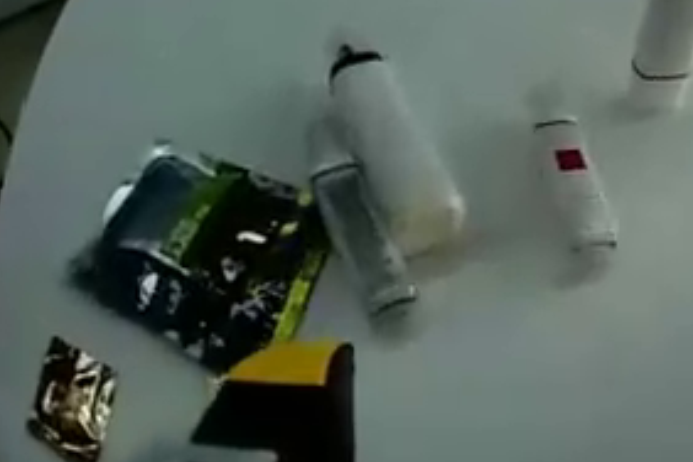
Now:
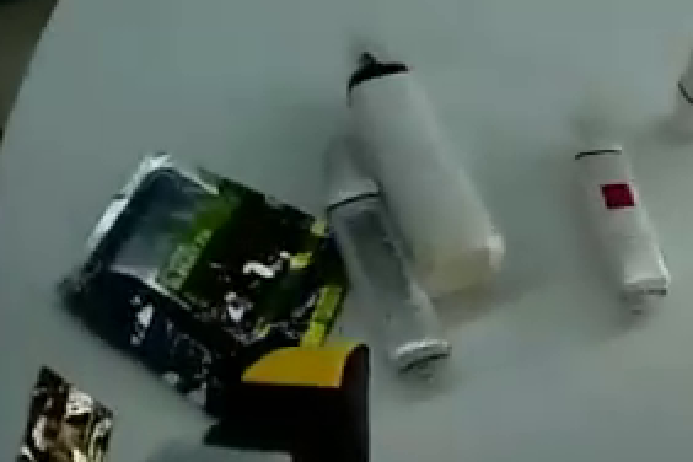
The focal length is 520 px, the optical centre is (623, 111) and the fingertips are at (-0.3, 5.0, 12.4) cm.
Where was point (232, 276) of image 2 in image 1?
[227, 244]
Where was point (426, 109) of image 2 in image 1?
[398, 91]
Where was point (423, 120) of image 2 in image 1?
[396, 102]
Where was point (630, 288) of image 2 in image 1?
[583, 241]
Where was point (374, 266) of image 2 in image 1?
[353, 229]
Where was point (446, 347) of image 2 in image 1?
[414, 292]
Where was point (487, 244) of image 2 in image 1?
[452, 203]
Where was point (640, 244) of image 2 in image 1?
[592, 203]
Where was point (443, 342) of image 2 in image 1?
[412, 288]
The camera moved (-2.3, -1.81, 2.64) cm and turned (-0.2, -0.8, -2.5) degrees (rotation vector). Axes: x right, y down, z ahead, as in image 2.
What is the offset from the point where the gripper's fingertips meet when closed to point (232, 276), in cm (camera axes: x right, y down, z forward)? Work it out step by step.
In image 1: (227, 244)
Lens distortion: too large to triangulate
Depth by eye ≈ 18.5 cm
Right of the camera ≈ -18.6 cm
Down from the camera ≈ 7.8 cm
From the fingertips = (right, down, depth) - fingertips = (-18.6, 7.8, 18.5) - (-0.3, 5.0, 12.4) = (-18.3, 2.8, 6.1) cm
Between the fingers? no
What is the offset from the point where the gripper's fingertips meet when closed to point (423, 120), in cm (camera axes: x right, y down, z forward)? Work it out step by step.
In image 1: (396, 102)
Lens distortion: too large to triangulate
Depth by eye ≈ 24.8 cm
Right of the camera ≈ -10.1 cm
Down from the camera ≈ 0.5 cm
From the fingertips = (right, down, depth) - fingertips = (-10.1, 0.5, 24.8) - (-0.3, 5.0, 12.4) = (-9.8, -4.5, 12.4) cm
Between the fingers? no
